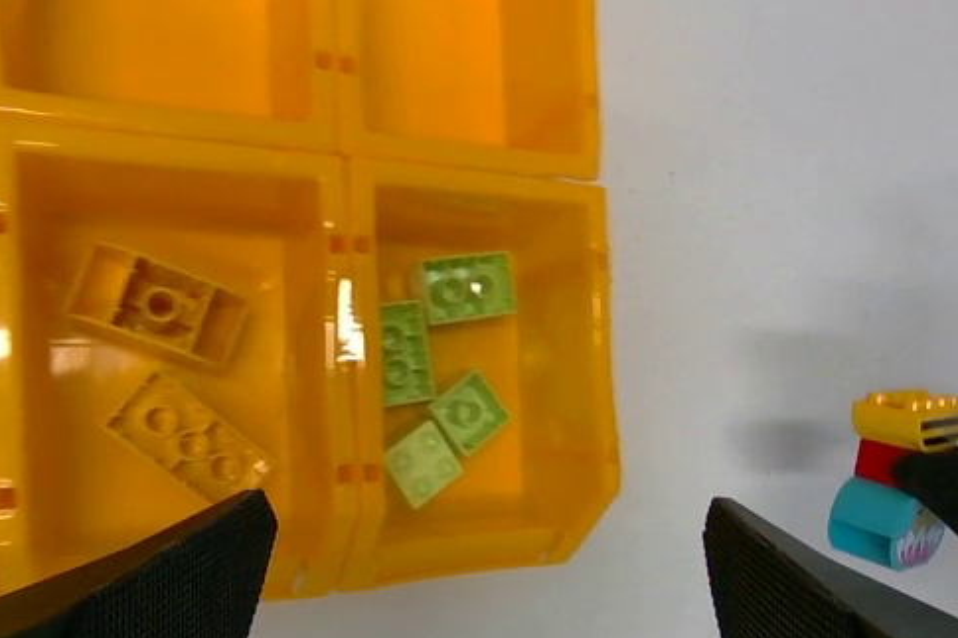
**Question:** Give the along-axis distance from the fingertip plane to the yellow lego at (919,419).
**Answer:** 14.4 cm

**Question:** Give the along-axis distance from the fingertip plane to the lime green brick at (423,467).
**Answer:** 13.4 cm

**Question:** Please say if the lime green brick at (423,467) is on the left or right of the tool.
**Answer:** left

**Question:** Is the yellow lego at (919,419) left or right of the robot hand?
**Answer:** right

